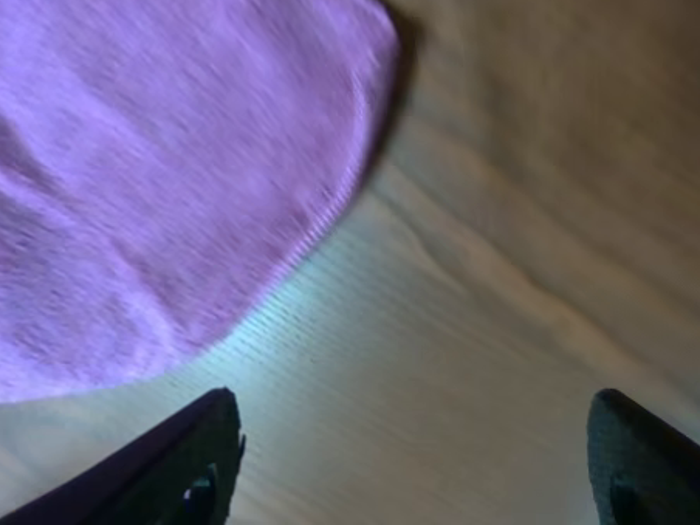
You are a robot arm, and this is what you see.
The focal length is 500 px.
### What side-to-side motion aligns the claw with the cloth at 120,171? Answer in centimeters.
12.0 centimetres left.

### what's the forward distance to the cloth at 120,171 from the fingertips along the approach axis
Answer in centimeters.
Roughly 12.8 centimetres.

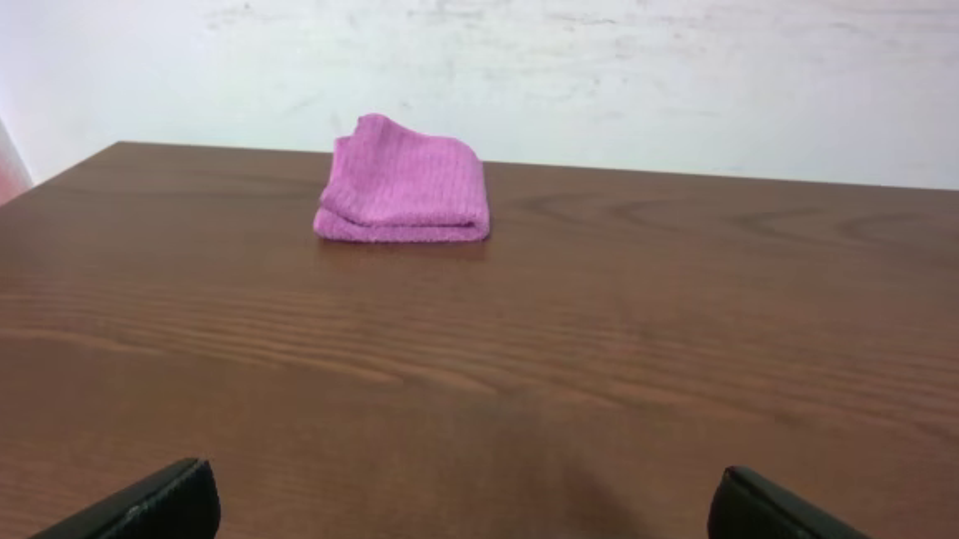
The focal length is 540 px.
### What side-to-side motion aligns the claw with the cloth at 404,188? Answer in centimeters.
5.2 centimetres left.

### what's the forward distance to the cloth from the fingertips along the approach axis
Answer in centimeters.
Roughly 41.8 centimetres.

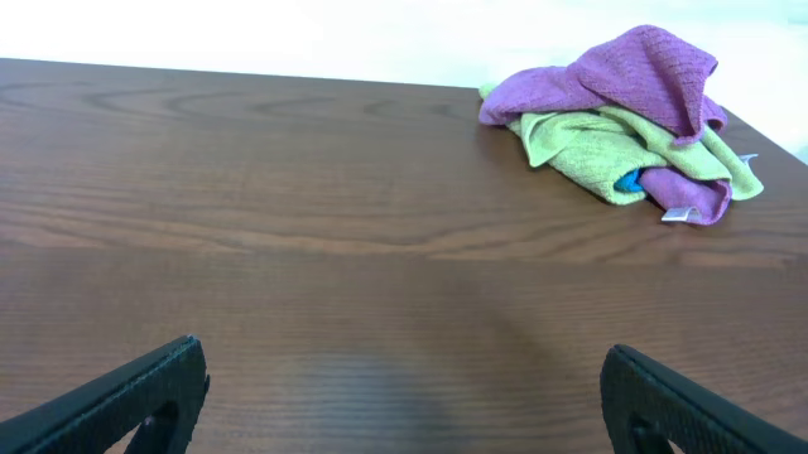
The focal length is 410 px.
### What side-to-side motion aligns the claw with the purple cloth at 638,76? Answer in centimeters.
22.2 centimetres right.

### what's the forward distance to the purple cloth at 638,76 from the fingertips along the approach axis
Answer in centimeters.
Roughly 33.8 centimetres.

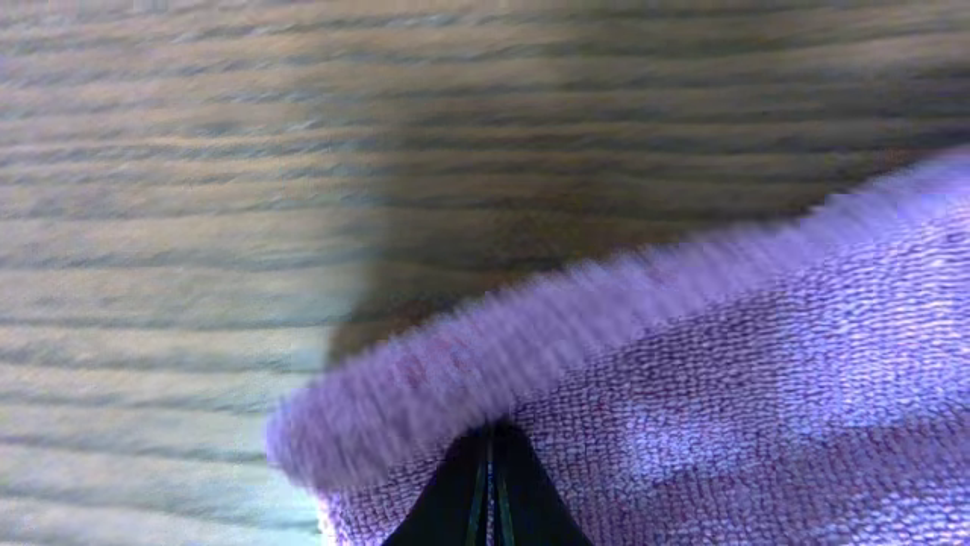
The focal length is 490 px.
### What side-to-side motion aligns the claw with the cloth at 728,378? Answer in centimeters.
4.3 centimetres right.

